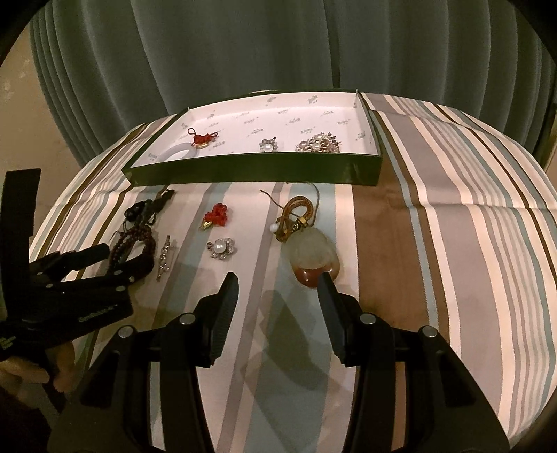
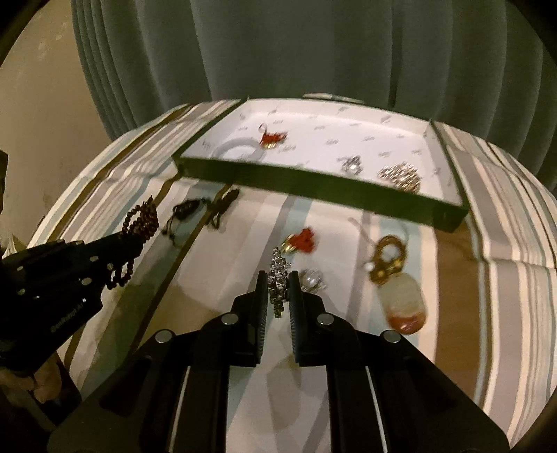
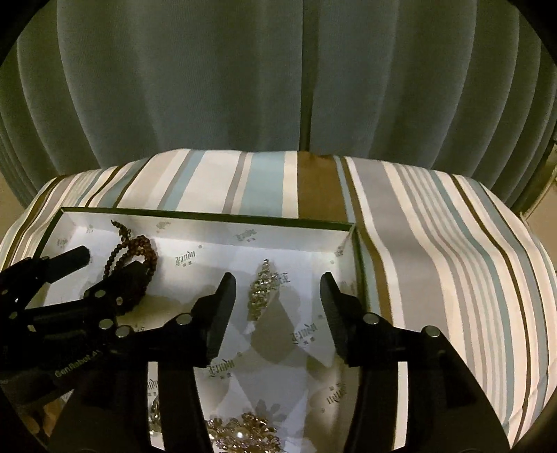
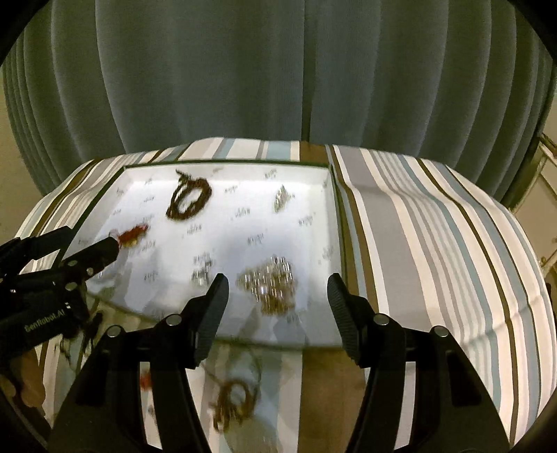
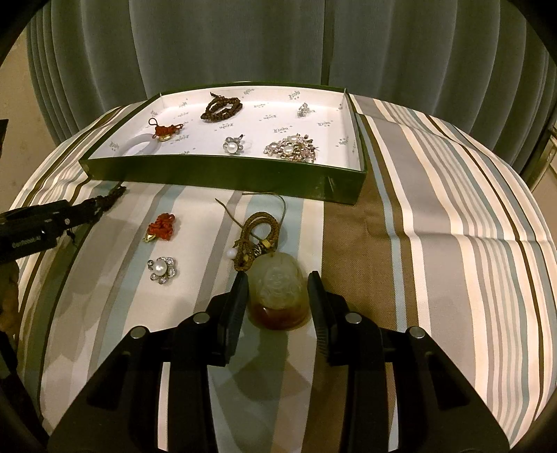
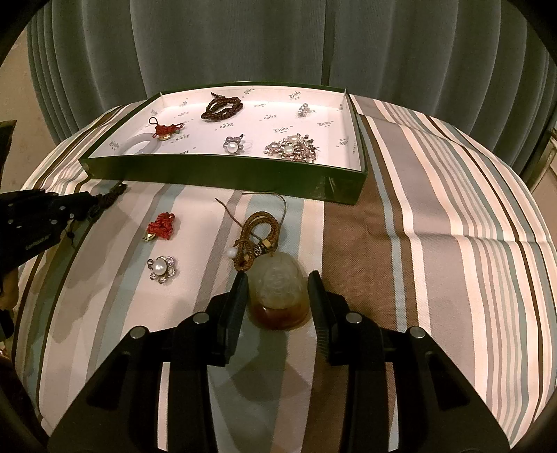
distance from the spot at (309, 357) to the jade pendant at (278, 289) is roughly 43 millimeters
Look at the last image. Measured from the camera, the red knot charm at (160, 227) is 142 millimeters away.
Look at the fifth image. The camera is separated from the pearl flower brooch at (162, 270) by 126 millimeters.
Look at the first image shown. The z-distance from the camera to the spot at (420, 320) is 109 millimeters.
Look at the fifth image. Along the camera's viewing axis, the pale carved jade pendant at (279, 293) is 106 millimeters out.
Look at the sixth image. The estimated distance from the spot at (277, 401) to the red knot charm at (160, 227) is 139 millimeters.
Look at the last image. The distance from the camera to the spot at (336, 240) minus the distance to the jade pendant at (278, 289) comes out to 34 millimeters.
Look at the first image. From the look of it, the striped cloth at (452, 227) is 144 millimeters from the camera.
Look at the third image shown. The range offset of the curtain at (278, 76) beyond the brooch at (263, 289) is 210 millimeters.
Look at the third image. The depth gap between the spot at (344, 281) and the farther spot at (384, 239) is 41 millimeters.
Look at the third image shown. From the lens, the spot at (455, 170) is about 537 millimeters away.
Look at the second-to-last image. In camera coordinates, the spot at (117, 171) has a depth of 179 millimeters.
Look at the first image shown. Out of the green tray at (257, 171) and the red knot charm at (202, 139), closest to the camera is the green tray.
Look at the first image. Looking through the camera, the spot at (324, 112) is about 305 millimeters away.
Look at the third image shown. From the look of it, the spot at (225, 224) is 151 millimeters from the camera.
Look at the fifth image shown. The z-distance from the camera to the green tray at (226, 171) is 159 millimeters.
